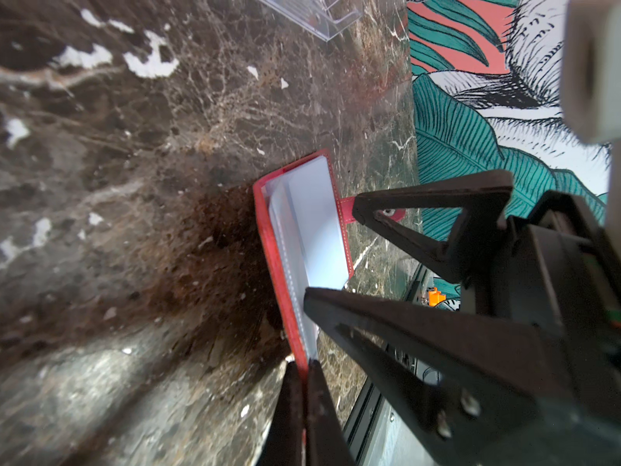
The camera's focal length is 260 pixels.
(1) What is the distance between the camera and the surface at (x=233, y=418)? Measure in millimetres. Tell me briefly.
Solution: 123 millimetres, roughly.
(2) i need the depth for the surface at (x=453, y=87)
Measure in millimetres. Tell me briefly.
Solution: 565 millimetres, roughly.
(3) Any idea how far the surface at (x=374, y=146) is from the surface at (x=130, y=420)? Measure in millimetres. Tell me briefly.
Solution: Around 307 millimetres.
